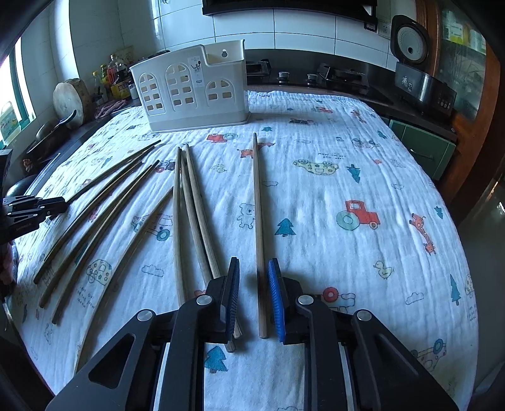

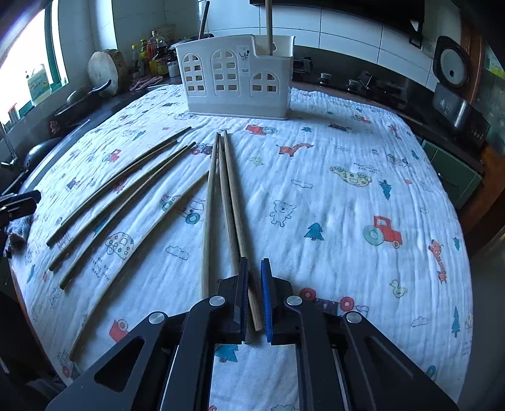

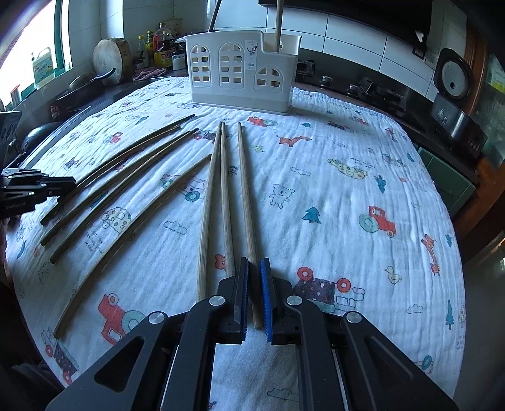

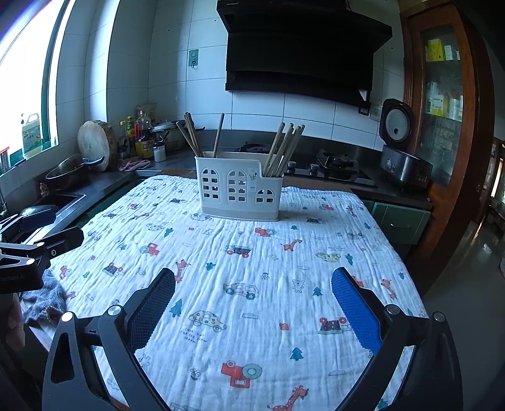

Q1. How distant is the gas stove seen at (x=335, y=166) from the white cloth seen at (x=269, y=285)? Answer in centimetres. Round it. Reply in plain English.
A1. The white cloth seen at (x=269, y=285) and the gas stove seen at (x=335, y=166) are 83 centimeters apart.

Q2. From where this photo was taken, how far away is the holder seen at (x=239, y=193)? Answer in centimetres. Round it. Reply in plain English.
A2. The distance from the camera to the holder seen at (x=239, y=193) is 42 centimeters.

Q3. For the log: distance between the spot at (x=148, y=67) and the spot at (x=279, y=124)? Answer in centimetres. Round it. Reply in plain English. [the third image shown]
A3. The distance separating the spot at (x=148, y=67) and the spot at (x=279, y=124) is roughly 97 centimeters.

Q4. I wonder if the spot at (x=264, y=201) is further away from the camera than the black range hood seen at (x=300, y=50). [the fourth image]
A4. No

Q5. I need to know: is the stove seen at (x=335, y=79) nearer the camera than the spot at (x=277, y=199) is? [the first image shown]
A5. No

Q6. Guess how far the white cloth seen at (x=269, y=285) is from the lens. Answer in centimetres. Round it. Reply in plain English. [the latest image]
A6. The white cloth seen at (x=269, y=285) appears at a camera distance of 29 centimeters.

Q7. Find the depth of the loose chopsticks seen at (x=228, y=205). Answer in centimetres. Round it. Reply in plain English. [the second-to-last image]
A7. By my estimate, the loose chopsticks seen at (x=228, y=205) are 16 centimeters from the camera.

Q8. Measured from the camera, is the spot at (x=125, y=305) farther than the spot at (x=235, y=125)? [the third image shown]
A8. No

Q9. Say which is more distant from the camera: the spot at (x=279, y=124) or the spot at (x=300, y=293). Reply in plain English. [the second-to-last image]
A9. Of the spot at (x=279, y=124) and the spot at (x=300, y=293), the more distant from the viewpoint is the spot at (x=279, y=124).

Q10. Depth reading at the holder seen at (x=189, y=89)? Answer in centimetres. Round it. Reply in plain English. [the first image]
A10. By my estimate, the holder seen at (x=189, y=89) is 24 centimeters from the camera.

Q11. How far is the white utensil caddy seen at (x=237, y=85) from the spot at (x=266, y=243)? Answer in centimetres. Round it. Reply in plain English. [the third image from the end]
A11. From the white utensil caddy seen at (x=237, y=85) to the spot at (x=266, y=243) it is 25 centimeters.

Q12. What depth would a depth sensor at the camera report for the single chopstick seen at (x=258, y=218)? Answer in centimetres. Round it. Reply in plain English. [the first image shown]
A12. The estimated depth of the single chopstick seen at (x=258, y=218) from the camera is 16 centimeters.

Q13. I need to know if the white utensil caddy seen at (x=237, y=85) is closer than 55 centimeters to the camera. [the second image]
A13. Yes

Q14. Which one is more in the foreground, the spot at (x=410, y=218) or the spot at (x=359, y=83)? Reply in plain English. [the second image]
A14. Of the two, the spot at (x=410, y=218) and the spot at (x=359, y=83), the one nearest the camera is the spot at (x=410, y=218).

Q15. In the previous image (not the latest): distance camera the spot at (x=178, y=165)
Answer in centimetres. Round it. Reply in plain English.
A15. The camera is separated from the spot at (x=178, y=165) by 19 centimeters.

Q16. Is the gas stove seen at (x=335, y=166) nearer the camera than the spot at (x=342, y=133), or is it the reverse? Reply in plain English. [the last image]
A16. Out of the gas stove seen at (x=335, y=166) and the spot at (x=342, y=133), closest to the camera is the gas stove seen at (x=335, y=166).

